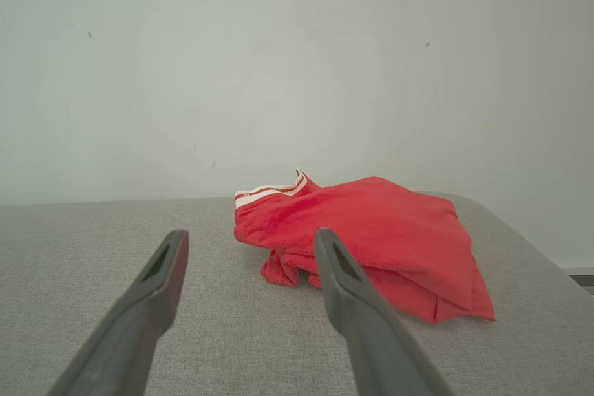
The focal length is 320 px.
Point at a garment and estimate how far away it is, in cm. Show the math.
Pixel: (406, 239)
Edge pixels: (236, 207), (476, 267)
Span in the image = sqrt((476 - 236)^2 + (267 - 207)^2) = 247 px
Actual span: about 20.9 cm
Distance from the camera = focal length * actual span / span in the image = 320 * 20.9 / 247 = 27.1 cm
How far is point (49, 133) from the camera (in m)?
0.597
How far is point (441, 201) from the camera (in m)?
0.323
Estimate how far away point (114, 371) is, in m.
0.062
